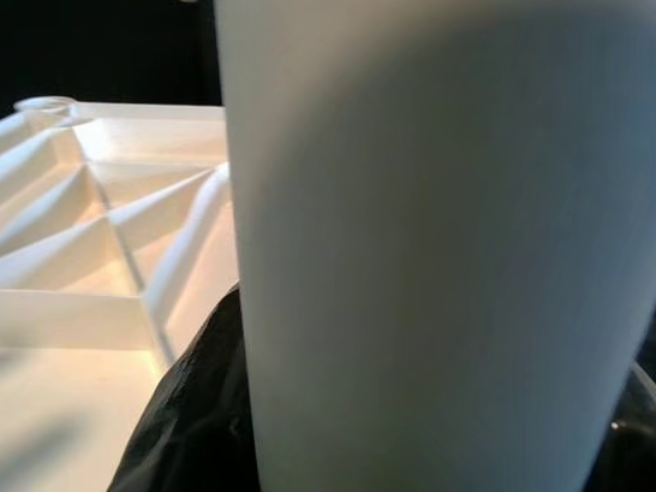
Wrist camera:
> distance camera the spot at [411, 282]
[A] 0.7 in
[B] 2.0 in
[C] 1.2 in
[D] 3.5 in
[B]
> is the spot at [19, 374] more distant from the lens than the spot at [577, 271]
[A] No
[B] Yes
[B]
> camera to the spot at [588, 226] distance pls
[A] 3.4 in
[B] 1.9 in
[B]
